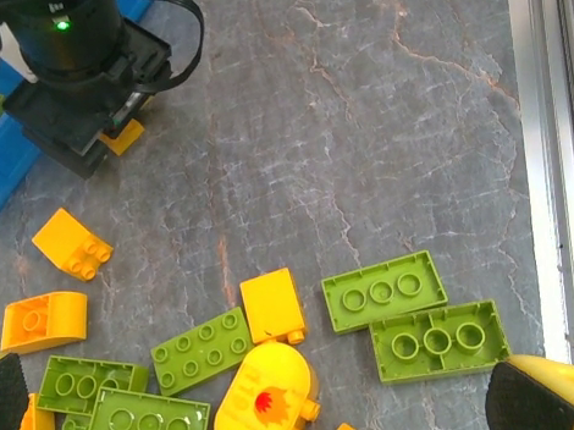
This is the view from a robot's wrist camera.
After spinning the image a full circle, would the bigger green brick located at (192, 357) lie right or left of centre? Left
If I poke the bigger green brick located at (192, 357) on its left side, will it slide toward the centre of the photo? Yes
